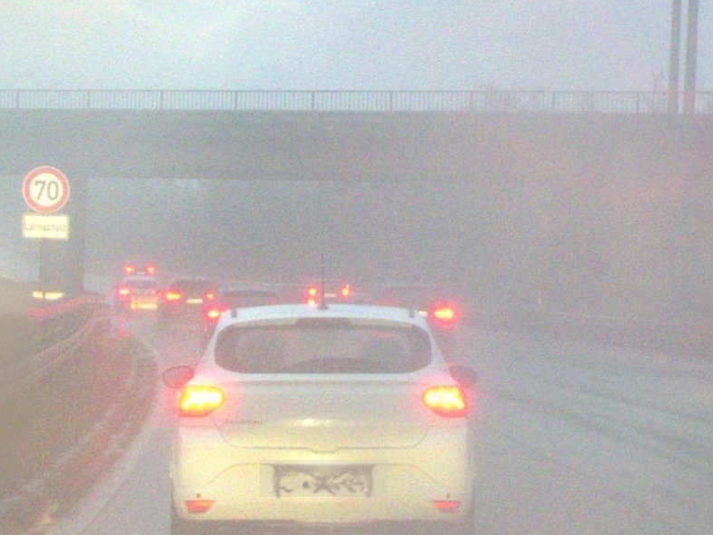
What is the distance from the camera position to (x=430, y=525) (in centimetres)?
1632

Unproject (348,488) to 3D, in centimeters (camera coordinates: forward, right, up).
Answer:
(1625, -4, -114)

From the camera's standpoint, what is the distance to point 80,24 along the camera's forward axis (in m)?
50.3

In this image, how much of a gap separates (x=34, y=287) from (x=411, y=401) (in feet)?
113

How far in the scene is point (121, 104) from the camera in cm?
5045

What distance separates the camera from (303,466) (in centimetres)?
1628

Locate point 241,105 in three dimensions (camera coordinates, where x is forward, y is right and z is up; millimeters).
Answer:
(50560, -1866, 2600)

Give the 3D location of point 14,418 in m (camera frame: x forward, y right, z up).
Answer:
(50.29, -5.52, -2.41)

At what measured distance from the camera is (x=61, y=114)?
5033 centimetres

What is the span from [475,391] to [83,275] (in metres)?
34.4

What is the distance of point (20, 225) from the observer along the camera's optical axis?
165 feet

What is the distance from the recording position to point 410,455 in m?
16.3

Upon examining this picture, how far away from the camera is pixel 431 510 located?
53.4 feet

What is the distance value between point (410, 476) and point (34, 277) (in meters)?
34.5

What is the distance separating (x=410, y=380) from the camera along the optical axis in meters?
16.3
